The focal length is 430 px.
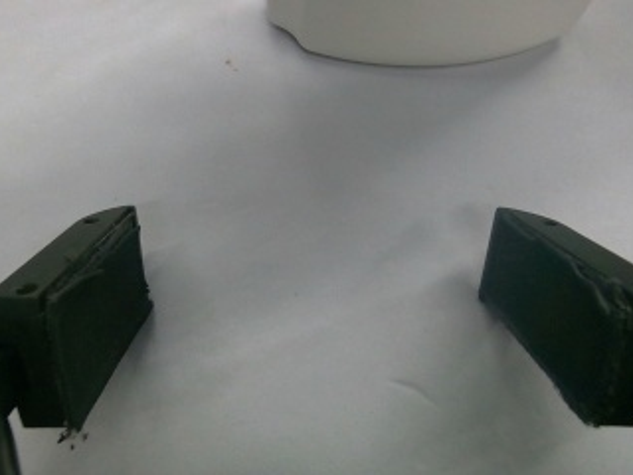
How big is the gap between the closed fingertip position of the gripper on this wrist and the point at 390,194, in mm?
23

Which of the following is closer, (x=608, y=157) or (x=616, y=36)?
(x=608, y=157)

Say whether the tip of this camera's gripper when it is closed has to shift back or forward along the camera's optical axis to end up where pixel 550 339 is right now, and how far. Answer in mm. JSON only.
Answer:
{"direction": "back", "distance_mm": 34}

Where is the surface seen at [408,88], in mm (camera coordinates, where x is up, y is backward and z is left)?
(46, -133, -28)

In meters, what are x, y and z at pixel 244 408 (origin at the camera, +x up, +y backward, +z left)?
(-0.037, -0.092, 0.016)

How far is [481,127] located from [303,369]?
86 millimetres

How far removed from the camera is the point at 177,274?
0.340 ft

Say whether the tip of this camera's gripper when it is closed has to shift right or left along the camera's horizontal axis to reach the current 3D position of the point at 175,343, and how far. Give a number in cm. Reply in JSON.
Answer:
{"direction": "left", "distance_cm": 3.5}

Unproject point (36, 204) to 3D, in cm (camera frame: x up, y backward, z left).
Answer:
(0.9, -10.8, 7.4)

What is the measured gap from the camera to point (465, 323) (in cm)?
10.4

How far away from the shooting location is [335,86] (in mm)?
132

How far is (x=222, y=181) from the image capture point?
115 mm

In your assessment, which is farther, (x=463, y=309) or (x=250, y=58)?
(x=250, y=58)

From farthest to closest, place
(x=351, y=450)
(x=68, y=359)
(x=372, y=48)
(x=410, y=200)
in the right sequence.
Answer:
(x=372, y=48)
(x=410, y=200)
(x=351, y=450)
(x=68, y=359)

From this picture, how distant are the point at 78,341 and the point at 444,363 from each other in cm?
7.6

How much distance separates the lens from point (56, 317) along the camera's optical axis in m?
0.059

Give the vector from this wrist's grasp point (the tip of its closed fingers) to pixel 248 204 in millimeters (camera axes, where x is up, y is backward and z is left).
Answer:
(11, -1, 20)

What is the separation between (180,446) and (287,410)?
0.078ft

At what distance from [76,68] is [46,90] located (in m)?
0.011

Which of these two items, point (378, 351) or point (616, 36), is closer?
point (378, 351)

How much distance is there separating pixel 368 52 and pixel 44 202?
0.347ft

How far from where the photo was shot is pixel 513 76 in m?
0.139

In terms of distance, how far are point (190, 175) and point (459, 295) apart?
0.076 meters

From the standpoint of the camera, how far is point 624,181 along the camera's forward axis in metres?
0.125

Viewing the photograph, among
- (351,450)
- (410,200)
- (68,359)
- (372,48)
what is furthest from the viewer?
(372,48)

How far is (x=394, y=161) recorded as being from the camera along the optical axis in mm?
122

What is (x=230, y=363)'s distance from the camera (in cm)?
9.6
